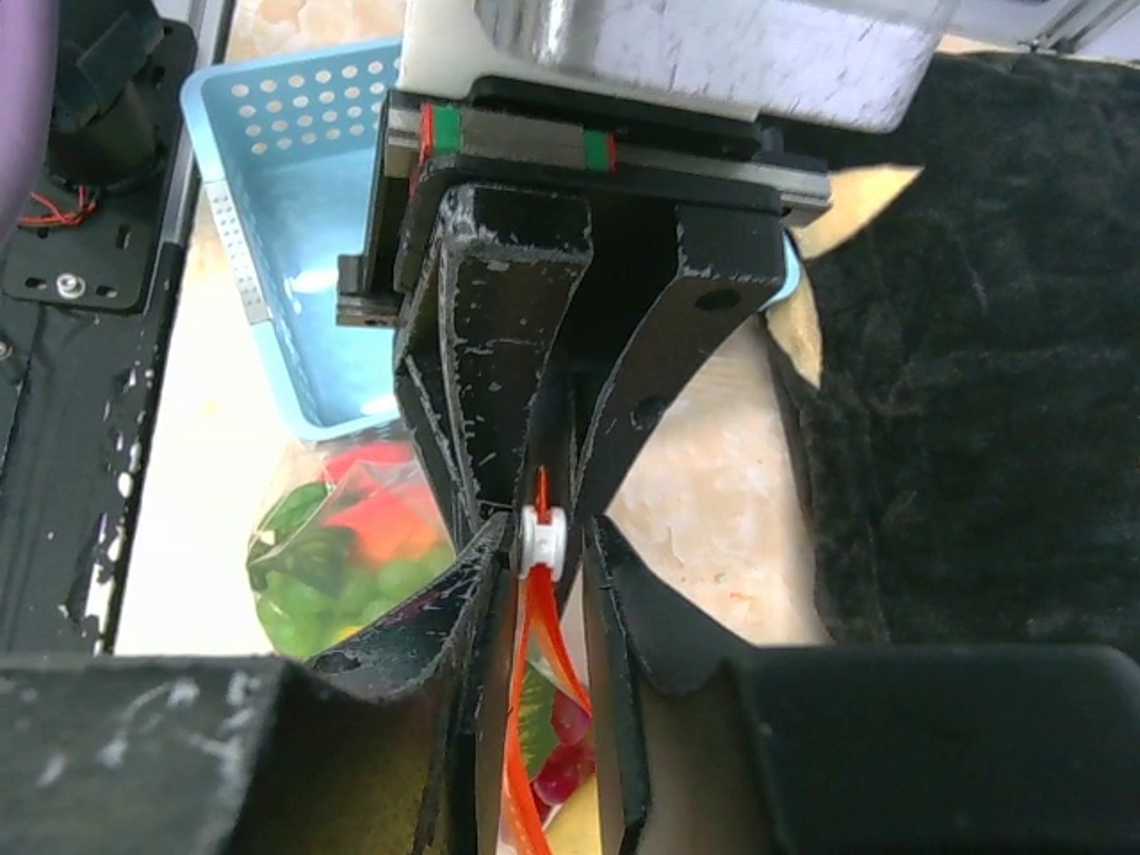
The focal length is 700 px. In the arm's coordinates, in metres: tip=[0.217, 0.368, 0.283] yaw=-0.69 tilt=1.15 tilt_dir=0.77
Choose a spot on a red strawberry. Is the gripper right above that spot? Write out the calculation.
Red strawberry: pixel (383, 508)
Where the gripper would land: (552, 528)
Error right in the picture ≈ -0.035 m
Error up in the picture ≈ 0.030 m
Picture right, in the arm's axes = (cos(yaw), sin(yaw)) = (cos(-0.69), sin(-0.69)) = (0.771, -0.637)
Picture up, in the arm's axes = (-sin(yaw), cos(yaw)) = (0.637, 0.771)
Move = error right × picture right + error up × picture up = -0.035 × (0.771, -0.637) + 0.030 × (0.637, 0.771) = (-0.008, 0.045) m
Goal = tip + move = (0.217, 0.368) + (-0.008, 0.045) = (0.209, 0.413) m
Distance to move = √((-0.008)² + 0.045²) = 0.046 m
Lined up (within 0.02 m)? 0.046 ≥ 0.02, so no
